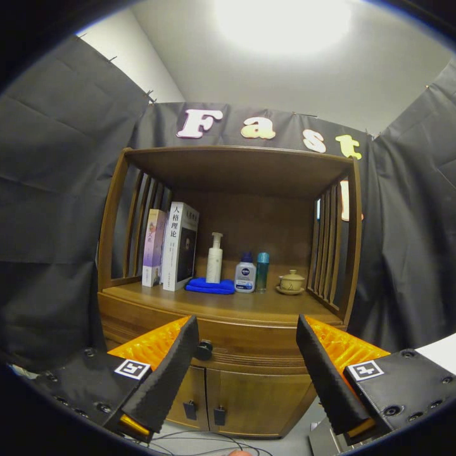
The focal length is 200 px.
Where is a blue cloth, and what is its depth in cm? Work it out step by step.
Location: (196, 285)
Edge pixels: (187, 284), (234, 287)
Size in the image = √((234 - 187)² + (287 - 284)²) = 47 px
Physical size ≈ 13.3 cm
Depth = focal length × physical size / size in the image = 200 × 13.3 / 47 = 56.6 cm
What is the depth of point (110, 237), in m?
0.40
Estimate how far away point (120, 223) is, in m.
0.91
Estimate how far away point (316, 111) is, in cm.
213.6
